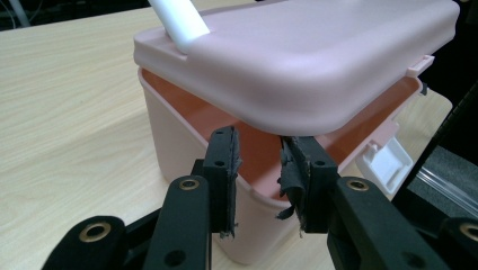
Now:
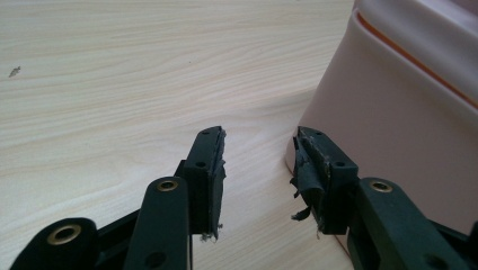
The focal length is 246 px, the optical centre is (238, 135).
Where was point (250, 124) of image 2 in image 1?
[134, 145]
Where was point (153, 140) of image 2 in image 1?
[45, 177]
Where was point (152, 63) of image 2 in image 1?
[44, 110]
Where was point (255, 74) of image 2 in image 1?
[142, 101]
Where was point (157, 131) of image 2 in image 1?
[48, 169]
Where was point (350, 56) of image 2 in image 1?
[145, 93]
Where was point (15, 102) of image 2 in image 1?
out of view
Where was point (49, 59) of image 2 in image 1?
out of view
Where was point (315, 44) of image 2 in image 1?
hidden
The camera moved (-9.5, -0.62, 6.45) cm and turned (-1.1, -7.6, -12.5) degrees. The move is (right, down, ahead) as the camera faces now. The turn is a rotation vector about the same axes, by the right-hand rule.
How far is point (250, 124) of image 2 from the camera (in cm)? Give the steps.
Match in image 1: (134, 145)
Lens distortion: small
Without the rotation = (134, 145) rotated by (1.1, 7.6, 12.5) degrees = (171, 122)
Disparity in x = 171 - 250 = -79 px
Pixels from centre = 171 - 238 = -67 px
Depth = (focal length * move right - pixels from centre * move ahead) / disparity = (246 * (-9.5) - (-67) * 6.45) / (-79) = (-2337 - (-432.15)) / (-79) = -1904.85 / (-79) = 24.1 cm
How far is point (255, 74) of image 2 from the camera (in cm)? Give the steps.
Match in image 1: (142, 101)
Lens distortion: small
Without the rotation = (142, 101) rotated by (1.1, 7.6, 12.5) degrees = (187, 82)
Disparity in x = 187 - 255 = -68 px
Pixels from centre = 187 - 238 = -51 px
Depth = (focal length * move right - pixels from centre * move ahead) / disparity = (246 * (-9.5) - (-51) * 6.45) / (-68) = (-2337 - (-328.95)) / (-68) = -2008.05 / (-68) = 29.5 cm
